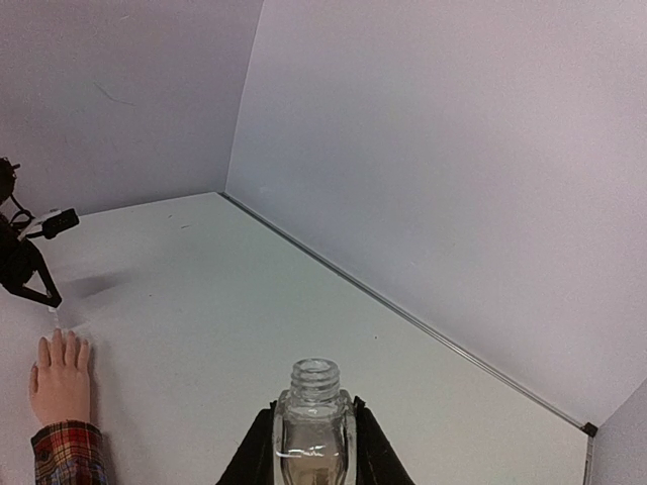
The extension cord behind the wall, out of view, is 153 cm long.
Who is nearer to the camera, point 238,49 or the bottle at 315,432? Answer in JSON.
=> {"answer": "bottle at 315,432"}
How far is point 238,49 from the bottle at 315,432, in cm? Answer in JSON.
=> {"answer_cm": 97.8}
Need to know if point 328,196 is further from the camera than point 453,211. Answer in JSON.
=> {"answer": true}
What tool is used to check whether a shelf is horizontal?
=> A spirit level
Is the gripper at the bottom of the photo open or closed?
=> Closed around an object
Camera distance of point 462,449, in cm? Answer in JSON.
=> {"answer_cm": 41.1}
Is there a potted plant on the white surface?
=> No, there isn't.
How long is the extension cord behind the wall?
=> 153 cm
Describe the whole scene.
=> A clear bottle with a threaded neck is at the bottom of the view, between dark gripper fingers. Behind it is a mostly bare white surface with pale walls around it. On the left, a hand with a plaid cuff rests on the surface, near a black mechanical arm or gripper.
